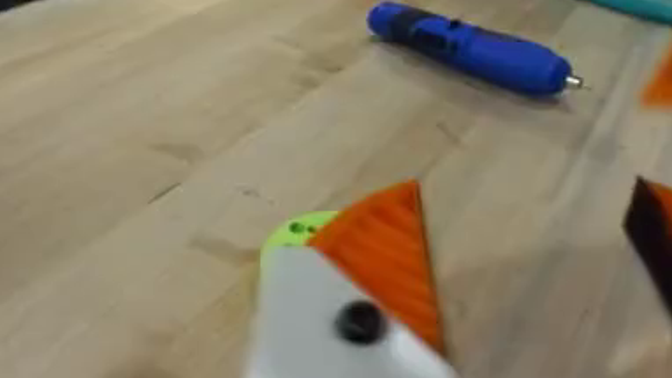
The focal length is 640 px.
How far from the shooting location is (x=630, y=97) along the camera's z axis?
0.58 meters

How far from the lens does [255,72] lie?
1.869ft

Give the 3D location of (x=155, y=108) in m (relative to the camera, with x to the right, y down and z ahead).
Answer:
(-0.141, -0.064, 0.512)

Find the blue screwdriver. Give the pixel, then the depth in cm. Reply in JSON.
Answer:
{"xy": [470, 46], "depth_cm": 57.1}

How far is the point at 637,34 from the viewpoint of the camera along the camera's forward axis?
70.1cm

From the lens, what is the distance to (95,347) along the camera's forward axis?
335 mm

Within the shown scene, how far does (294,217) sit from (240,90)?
0.551 ft

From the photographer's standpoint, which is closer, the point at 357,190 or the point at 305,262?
the point at 305,262

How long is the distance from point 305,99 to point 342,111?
36mm

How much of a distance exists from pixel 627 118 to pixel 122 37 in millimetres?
465

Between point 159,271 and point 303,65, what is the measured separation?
0.27 meters

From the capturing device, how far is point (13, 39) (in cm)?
58.5

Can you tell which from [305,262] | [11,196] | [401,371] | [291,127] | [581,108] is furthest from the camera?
[581,108]

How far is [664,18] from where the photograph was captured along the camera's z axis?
0.73 m

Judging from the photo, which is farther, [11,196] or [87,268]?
[11,196]

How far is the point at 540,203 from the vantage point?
44.9cm

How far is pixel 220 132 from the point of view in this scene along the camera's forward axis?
492 mm

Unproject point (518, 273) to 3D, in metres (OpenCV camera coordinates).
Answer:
(0.113, 0.052, 0.394)
